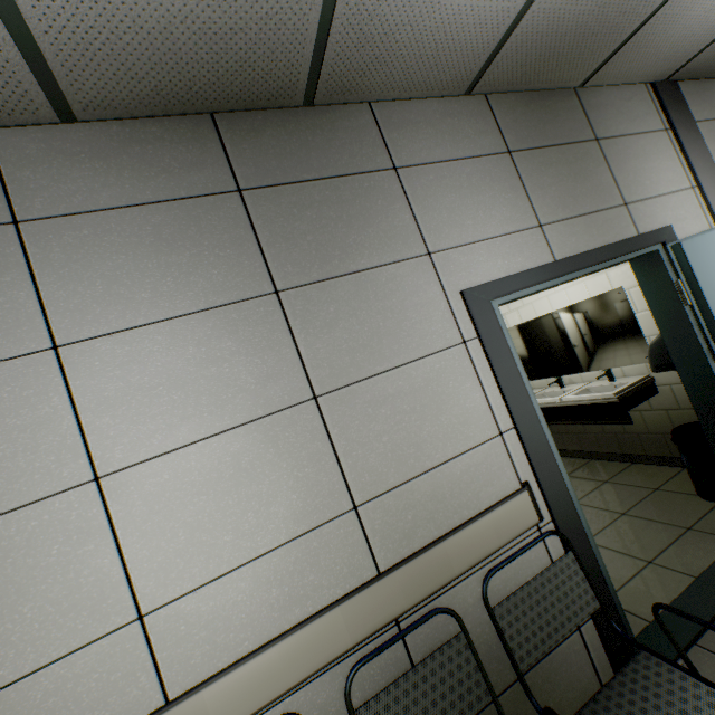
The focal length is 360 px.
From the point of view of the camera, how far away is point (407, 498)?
1.57 meters

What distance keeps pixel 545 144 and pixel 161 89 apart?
2.17 metres

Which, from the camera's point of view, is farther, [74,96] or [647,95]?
[647,95]

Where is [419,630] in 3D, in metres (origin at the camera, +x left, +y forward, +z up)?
(-0.26, 1.48, -1.13)

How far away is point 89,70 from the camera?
1.25 m

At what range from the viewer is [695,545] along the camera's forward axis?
100 inches

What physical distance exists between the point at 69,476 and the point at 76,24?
1.45 metres

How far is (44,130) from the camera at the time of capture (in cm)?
139

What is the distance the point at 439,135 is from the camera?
6.59 feet

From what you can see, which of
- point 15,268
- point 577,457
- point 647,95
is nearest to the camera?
point 15,268

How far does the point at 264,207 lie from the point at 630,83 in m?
2.98

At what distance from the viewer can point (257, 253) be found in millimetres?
1561

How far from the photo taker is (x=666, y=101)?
275 centimetres

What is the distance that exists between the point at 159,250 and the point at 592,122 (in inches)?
114

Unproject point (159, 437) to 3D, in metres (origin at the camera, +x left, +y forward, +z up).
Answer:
(0.73, 1.32, -0.29)

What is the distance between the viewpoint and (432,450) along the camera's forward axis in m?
1.65

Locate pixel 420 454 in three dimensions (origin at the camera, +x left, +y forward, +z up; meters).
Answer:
(-0.29, 1.62, -0.44)

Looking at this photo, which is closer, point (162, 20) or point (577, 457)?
point (162, 20)

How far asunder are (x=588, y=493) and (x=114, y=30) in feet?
15.8

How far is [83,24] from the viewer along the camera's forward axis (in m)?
1.12

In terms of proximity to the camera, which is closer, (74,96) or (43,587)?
(43,587)

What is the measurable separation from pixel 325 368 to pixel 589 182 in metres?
2.18

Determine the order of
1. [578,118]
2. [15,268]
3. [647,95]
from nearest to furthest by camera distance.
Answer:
[15,268], [578,118], [647,95]
